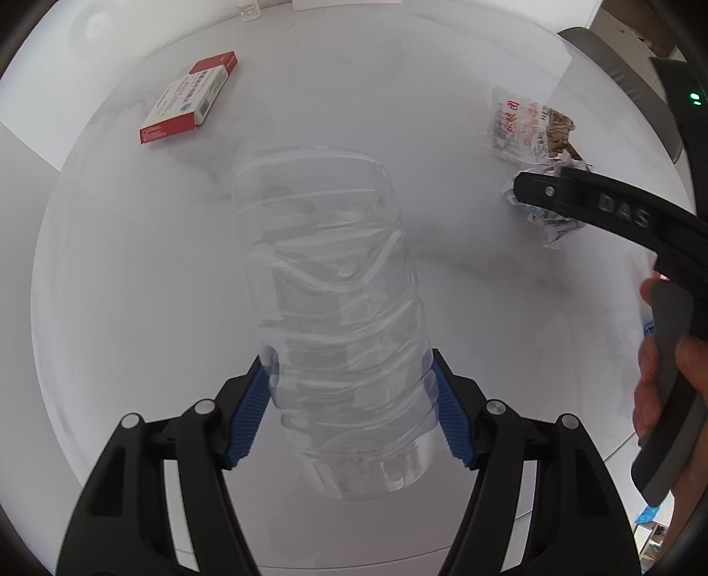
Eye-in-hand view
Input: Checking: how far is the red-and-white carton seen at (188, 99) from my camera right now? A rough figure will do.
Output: 8 inches
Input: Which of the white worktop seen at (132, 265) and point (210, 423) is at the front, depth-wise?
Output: point (210, 423)
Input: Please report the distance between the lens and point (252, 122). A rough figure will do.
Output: 8 inches
